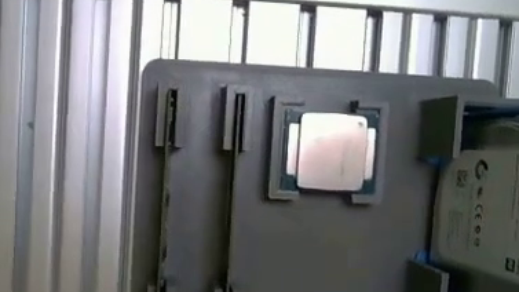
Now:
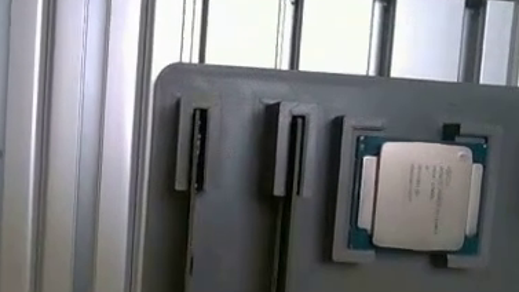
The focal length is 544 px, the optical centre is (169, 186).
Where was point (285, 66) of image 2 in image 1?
[237, 60]
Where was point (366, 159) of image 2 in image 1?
[291, 125]
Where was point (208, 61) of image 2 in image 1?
[180, 57]
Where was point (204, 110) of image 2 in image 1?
[174, 91]
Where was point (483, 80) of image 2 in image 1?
[381, 69]
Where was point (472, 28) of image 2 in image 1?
[374, 31]
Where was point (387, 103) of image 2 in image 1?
[307, 86]
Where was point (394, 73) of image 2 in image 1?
[315, 64]
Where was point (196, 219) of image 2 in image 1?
[172, 170]
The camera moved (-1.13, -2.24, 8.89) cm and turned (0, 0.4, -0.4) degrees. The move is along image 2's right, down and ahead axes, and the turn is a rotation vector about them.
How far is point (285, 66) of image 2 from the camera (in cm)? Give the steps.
Match in image 1: (237, 60)
Lens distortion: small
Without the rotation = (237, 60) rotated by (0, -0.4, 0.4) degrees = (234, 61)
Parallax in x = 234 - 285 = -51 px
Pixels from centre = 234 - 169 = 65 px
Depth = (focal length * move right - pixels from centre * move ahead) / parallax = (544 * (-1.13) - 65 * 8.89) / (-51) = (-614.72 - 577.85) / (-51) = -1192.57 / (-51) = 23.4 cm
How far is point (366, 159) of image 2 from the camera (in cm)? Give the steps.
Match in image 1: (291, 125)
Lens distortion: small
Without the rotation = (291, 125) rotated by (0, -0.4, 0.4) degrees = (287, 126)
Parallax in x = 287 - 366 = -79 px
Pixels from centre = 287 - 169 = 118 px
Depth = (focal length * move right - pixels from centre * move ahead) / parallax = (544 * (-1.13) - 118 * 8.89) / (-79) = (-614.72 - 1049.02) / (-79) = -1663.74 / (-79) = 21.1 cm
